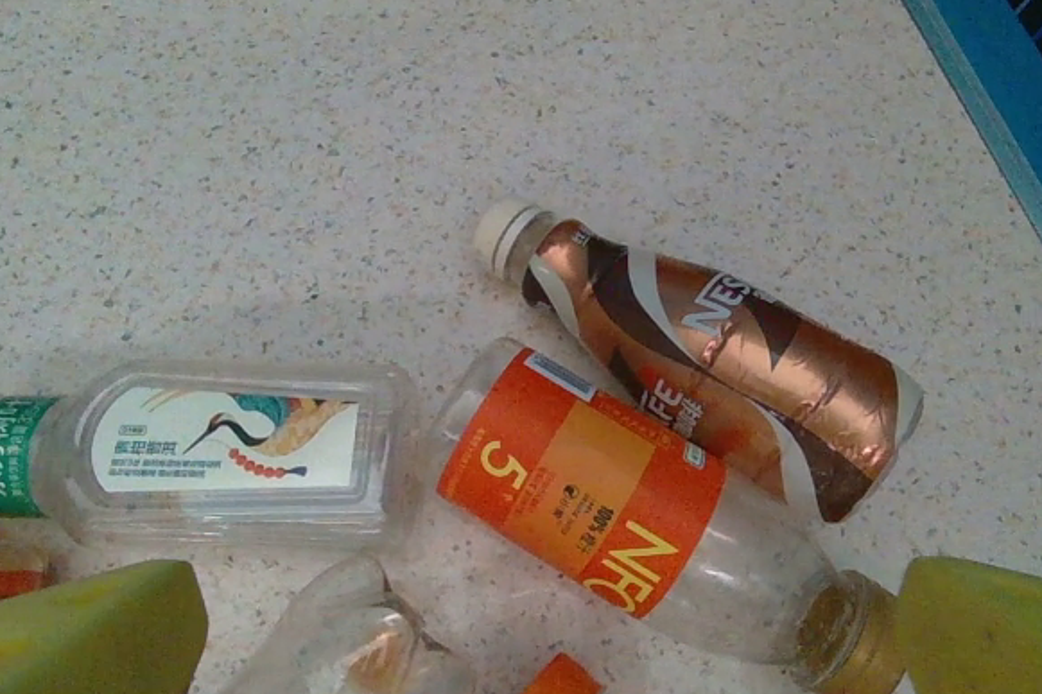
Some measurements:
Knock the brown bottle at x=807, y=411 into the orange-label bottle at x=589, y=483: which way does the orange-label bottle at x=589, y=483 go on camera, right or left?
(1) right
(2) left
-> 2
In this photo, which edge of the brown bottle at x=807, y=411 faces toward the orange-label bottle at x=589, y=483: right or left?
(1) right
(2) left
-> 2
